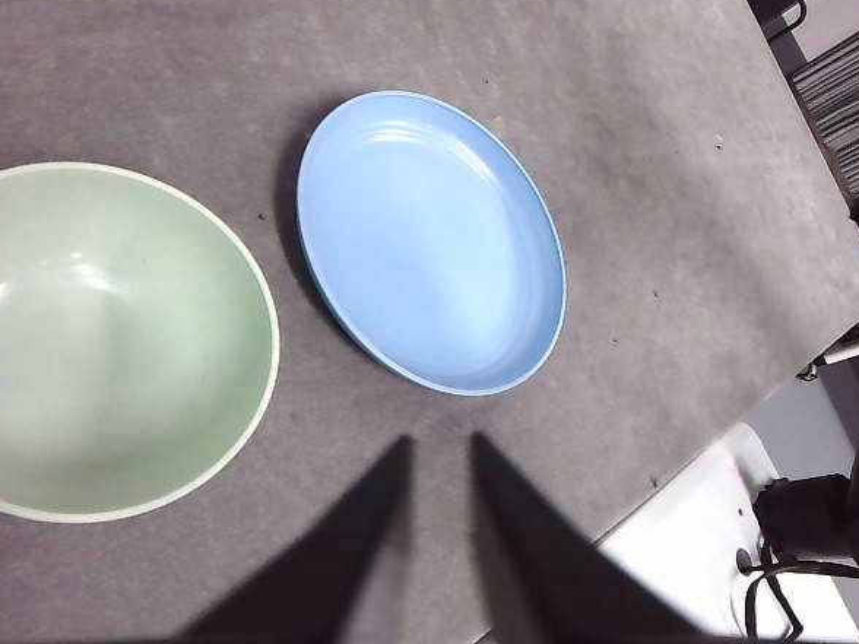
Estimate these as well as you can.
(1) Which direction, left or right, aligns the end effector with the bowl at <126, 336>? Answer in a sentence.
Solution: To center on the bowl at <126, 336>, the arm must translate left.
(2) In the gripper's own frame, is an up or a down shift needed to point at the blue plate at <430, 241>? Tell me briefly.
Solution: It's down.
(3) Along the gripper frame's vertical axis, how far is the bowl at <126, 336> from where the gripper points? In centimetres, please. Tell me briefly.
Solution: It's 5.0 cm down.
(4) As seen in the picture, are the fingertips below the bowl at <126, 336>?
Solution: Yes.
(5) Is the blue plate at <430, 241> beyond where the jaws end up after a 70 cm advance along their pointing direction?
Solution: No
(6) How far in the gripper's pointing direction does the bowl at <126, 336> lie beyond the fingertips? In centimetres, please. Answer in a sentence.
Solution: In the pointing direction, the distance still to close between the jaws and the bowl at <126, 336> is 16.6 cm.
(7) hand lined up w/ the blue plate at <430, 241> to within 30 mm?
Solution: No
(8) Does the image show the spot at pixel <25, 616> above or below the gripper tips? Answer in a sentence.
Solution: The spot at pixel <25, 616> appears below the gripper tips in the image.
